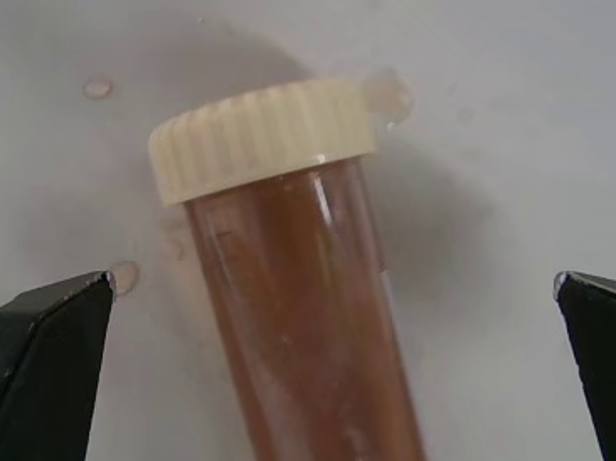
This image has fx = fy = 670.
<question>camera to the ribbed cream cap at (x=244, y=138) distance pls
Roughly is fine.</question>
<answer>Depth: 4 inches.</answer>
